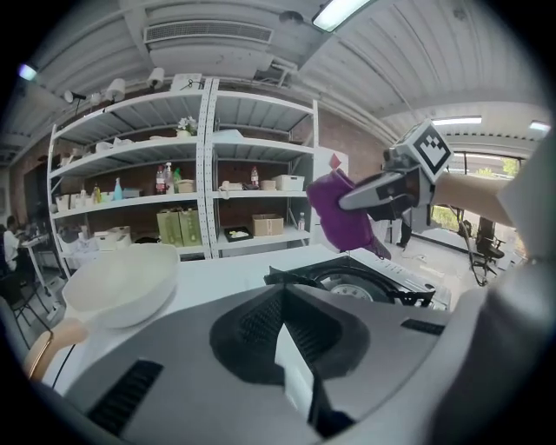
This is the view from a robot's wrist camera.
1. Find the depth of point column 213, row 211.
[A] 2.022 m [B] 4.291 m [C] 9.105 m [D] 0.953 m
[D] 0.953 m
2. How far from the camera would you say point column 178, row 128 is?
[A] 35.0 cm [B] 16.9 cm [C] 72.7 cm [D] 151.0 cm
[C] 72.7 cm
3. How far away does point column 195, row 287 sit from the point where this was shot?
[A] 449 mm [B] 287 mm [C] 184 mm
[B] 287 mm
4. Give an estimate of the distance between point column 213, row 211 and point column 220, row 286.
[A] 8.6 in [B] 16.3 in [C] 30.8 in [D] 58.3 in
[C] 30.8 in
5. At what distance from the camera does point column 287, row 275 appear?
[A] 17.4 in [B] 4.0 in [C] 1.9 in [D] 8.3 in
[D] 8.3 in
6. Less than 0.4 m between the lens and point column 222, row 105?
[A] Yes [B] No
[B] No
